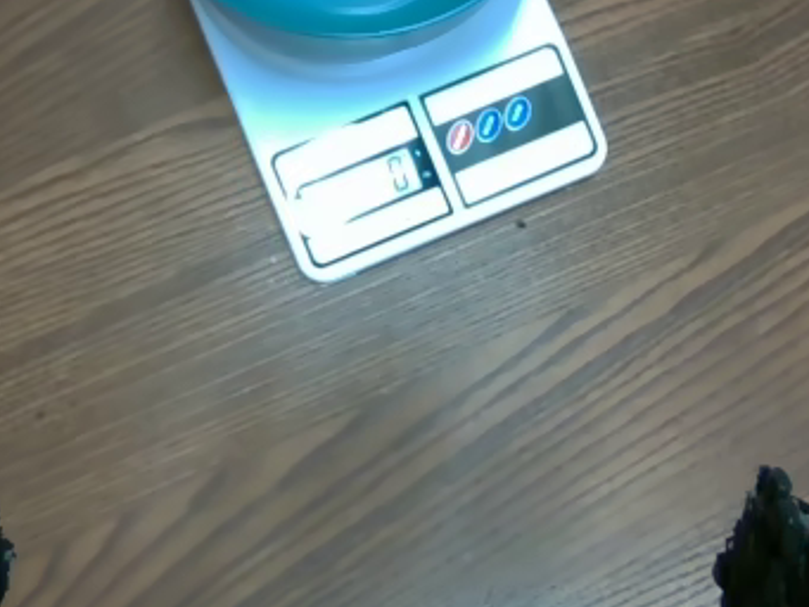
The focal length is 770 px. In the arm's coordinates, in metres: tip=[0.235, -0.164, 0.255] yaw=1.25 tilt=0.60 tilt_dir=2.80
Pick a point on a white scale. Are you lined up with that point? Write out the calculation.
White scale: pixel (409, 138)
Spot straight below the gripper: (371, 412)
Offset right in the image ≈ 0.016 m
Offset up in the image ≈ 0.123 m
Image right, in the arm's axes = (cos(yaw), sin(yaw)) = (cos(1.25), sin(1.25)) = (0.315, 0.949)
Image up, in the arm's axes = (-sin(yaw), cos(yaw)) = (-0.949, 0.315)
Move = offset right × image right + offset up × image up = 0.016 × (0.315, 0.949) + 0.123 × (-0.949, 0.315) = (-0.112, 0.054) m
New position = tip + move = (0.235, -0.164) + (-0.112, 0.054) = (0.123, -0.110) m
Distance to move = √((-0.112)² + 0.054²) = 0.124 m
Lined up (within 0.02 m)? 0.124 ≥ 0.02, so no
